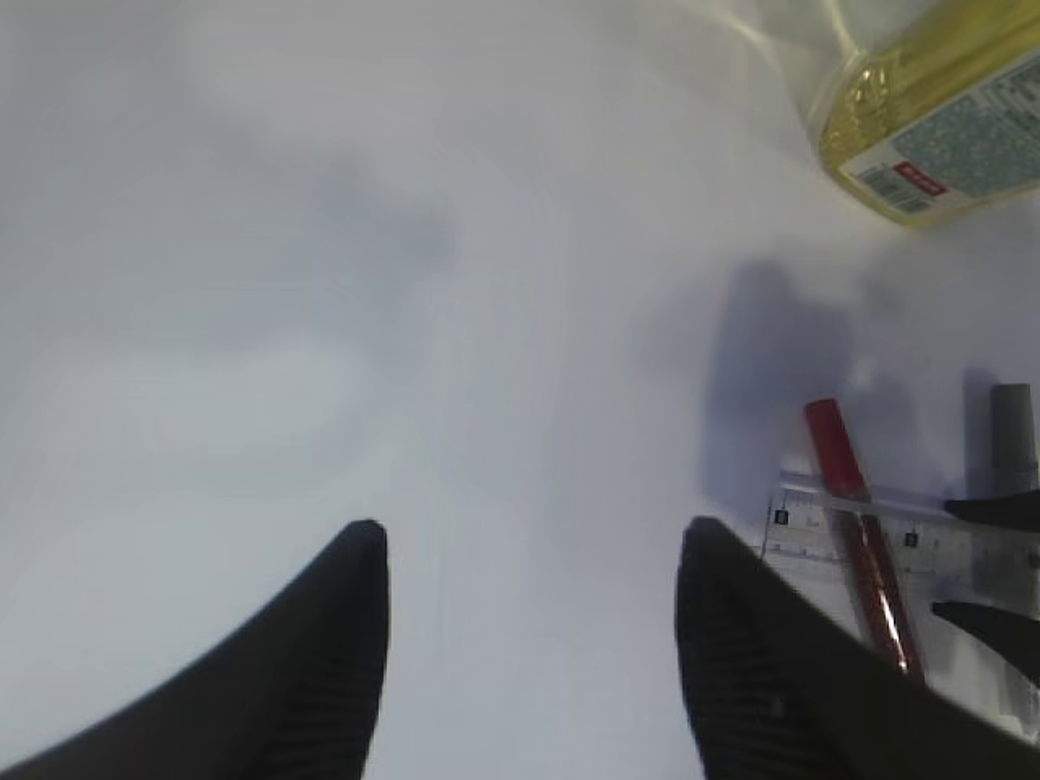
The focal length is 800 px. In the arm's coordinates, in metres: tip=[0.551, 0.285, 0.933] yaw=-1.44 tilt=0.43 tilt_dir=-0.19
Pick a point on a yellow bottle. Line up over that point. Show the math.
Yellow bottle: pixel (935, 114)
Going straight down, the gripper lands at: (461, 470)
Gap right in the picture ≈ 0.137 m
Gap up in the picture ≈ 0.113 m
Picture right, in the arm's axes = (cos(yaw), sin(yaw)) = (cos(-1.44), sin(-1.44)) = (0.130, -0.991)
Picture up, in the arm's axes = (-sin(yaw), cos(yaw)) = (0.991, 0.130)
Move = gap right * picture right + gap up * picture up = 0.137 * (0.130, -0.991) + 0.113 * (0.991, 0.130) = (0.130, -0.121) m
Goal = tip + move = (0.551, 0.285) + (0.130, -0.121) = (0.681, 0.164) m
Distance to move = sqrt(0.130^2 + (-0.121)^2) = 0.178 m
Already lined up (within 0.02 m)? 0.178 >= 0.02, so no
